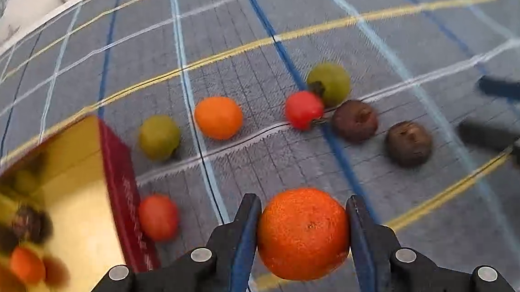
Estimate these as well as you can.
how wide would u say the red fruit at pixel column 304, row 106 is
Use centimeters.
=> 3.0 cm.
Looking at the picture, what's the actual width of the green fruit at pixel column 327, row 80 (centimeters)?
=> 3.6 cm.
